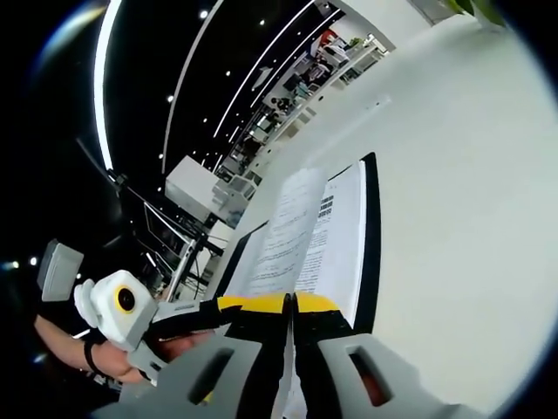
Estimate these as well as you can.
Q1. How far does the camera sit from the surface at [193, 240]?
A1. The surface at [193, 240] has a depth from the camera of 61.8 cm.

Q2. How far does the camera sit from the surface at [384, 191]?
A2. The surface at [384, 191] has a depth from the camera of 17.3 cm.

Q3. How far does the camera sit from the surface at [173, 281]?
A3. The surface at [173, 281] has a depth from the camera of 52.6 cm.

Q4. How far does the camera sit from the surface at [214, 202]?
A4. The surface at [214, 202] has a depth from the camera of 430.9 cm.

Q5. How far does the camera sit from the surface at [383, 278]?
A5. The surface at [383, 278] has a depth from the camera of 12.0 cm.

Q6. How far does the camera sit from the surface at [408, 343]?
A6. The surface at [408, 343] has a depth from the camera of 7.1 cm.

